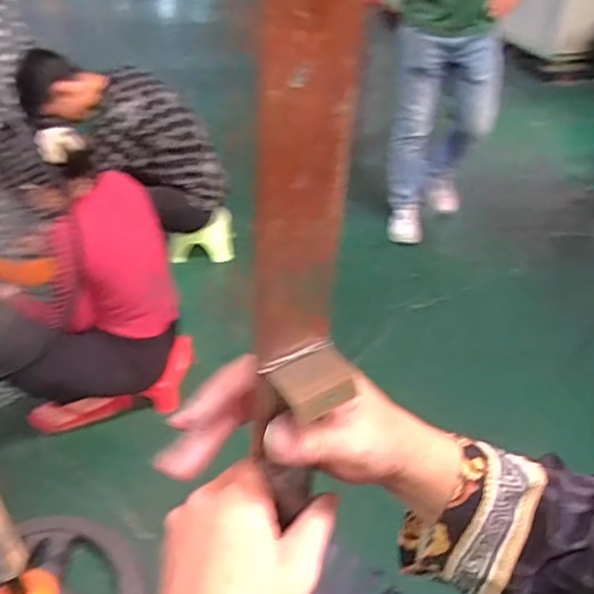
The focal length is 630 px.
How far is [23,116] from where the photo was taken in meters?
2.064

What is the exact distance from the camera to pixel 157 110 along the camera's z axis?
2.160m

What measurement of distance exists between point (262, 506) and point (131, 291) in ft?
4.508

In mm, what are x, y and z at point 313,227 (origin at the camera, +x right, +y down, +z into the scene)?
(7, -28, 254)

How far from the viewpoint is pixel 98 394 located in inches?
70.41

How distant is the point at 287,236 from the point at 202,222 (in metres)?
2.317

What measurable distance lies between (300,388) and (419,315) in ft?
7.719

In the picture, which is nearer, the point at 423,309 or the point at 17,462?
the point at 17,462

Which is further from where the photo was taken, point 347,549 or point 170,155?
point 170,155

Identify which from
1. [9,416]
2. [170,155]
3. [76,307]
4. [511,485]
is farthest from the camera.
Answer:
[170,155]

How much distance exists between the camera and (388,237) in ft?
9.634

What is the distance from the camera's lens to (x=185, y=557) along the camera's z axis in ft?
1.019

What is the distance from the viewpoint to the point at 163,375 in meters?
1.911

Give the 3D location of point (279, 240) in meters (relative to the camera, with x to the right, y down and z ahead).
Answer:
(-0.007, -0.022, 0.248)

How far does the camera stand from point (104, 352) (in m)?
1.729

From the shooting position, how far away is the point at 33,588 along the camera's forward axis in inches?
51.98

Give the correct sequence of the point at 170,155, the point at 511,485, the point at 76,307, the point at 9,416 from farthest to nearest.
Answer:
the point at 170,155, the point at 9,416, the point at 76,307, the point at 511,485

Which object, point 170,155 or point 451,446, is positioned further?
point 170,155

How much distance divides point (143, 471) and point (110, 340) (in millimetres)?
397

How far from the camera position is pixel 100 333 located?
168.5cm

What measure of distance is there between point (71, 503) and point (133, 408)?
321 mm

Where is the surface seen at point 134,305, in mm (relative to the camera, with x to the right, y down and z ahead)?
(-421, 23, 1631)

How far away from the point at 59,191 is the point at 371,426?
4.538ft
